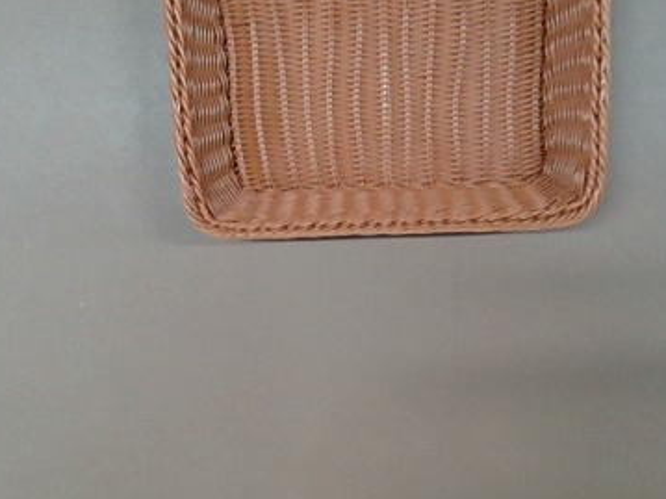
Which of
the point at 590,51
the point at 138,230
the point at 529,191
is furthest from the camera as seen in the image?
the point at 138,230

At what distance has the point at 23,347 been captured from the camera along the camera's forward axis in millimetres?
679

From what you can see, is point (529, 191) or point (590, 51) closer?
point (590, 51)

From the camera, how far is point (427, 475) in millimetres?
679

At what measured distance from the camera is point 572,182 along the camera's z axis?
60.2 cm

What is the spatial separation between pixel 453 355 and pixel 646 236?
0.667 feet

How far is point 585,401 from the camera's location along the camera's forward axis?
0.665 meters

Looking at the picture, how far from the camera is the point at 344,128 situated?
2.109 feet

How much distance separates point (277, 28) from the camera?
0.636m

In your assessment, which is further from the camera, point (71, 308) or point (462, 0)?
point (71, 308)

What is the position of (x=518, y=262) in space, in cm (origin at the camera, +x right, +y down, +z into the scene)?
(16.9, 1.3, 65.4)

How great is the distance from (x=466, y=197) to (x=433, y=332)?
130 millimetres

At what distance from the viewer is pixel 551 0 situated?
2.020ft

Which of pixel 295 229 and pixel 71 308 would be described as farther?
pixel 71 308

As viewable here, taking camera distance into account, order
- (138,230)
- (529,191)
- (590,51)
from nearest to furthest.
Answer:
(590,51), (529,191), (138,230)

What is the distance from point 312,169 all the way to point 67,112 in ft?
0.738

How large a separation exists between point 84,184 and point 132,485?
0.293 m

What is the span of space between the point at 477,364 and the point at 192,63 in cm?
36.5

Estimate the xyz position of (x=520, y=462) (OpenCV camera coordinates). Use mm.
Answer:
(180, 205, 674)

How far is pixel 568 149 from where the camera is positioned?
1.984 ft

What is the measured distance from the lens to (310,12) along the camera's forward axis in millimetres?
633

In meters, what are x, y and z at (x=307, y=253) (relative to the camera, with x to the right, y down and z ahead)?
(-0.024, 0.004, 0.661)

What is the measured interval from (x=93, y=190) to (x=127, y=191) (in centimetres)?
3.1
